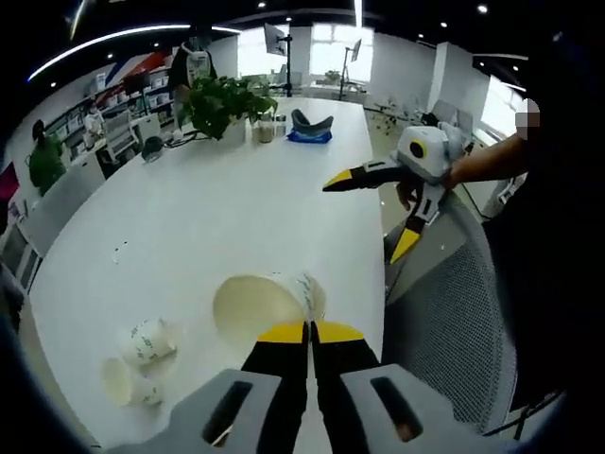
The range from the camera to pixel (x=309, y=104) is 138.3 centimeters.
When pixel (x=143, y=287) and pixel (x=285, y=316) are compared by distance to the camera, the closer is pixel (x=285, y=316).
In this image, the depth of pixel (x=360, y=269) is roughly 34.7 centimeters.
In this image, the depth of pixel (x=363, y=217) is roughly 44.6 centimeters.
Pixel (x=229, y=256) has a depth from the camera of 35.5 centimeters.
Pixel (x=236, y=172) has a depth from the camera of 57.4 centimeters.
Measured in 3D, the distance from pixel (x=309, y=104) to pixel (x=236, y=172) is 116.6 centimeters.
